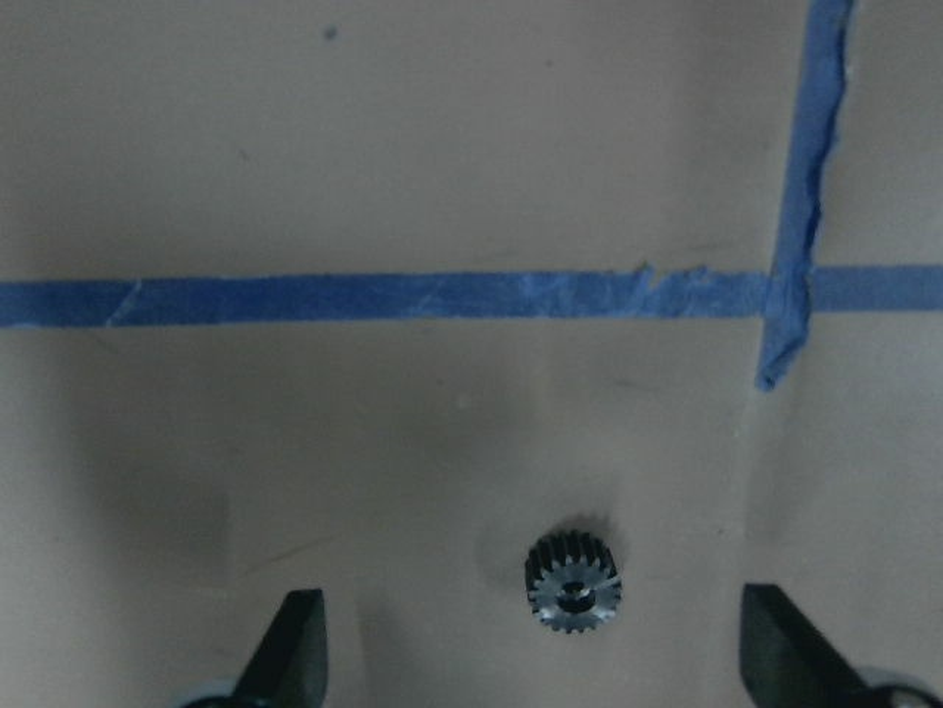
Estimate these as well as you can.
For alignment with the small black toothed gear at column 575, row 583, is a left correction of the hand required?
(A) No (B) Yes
(A) No
